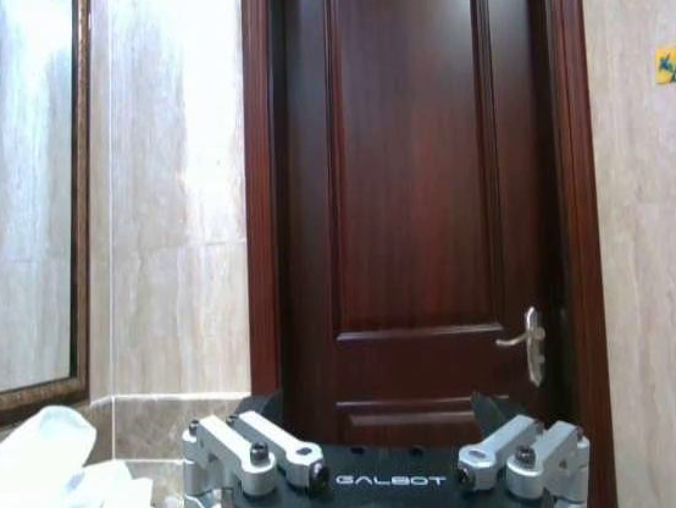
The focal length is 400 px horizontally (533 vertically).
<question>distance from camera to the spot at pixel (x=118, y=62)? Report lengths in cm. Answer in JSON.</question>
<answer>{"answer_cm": 114.7}</answer>
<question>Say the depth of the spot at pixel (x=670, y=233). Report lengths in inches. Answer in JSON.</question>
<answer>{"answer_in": 34.0}</answer>
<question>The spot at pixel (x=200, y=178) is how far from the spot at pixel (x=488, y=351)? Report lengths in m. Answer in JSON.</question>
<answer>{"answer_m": 0.827}</answer>
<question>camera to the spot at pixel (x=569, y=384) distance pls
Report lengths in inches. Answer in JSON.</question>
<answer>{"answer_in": 35.5}</answer>
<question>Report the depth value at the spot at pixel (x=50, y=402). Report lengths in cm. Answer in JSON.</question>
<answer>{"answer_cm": 85.9}</answer>
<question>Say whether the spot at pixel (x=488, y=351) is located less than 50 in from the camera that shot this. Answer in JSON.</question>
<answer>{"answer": true}</answer>
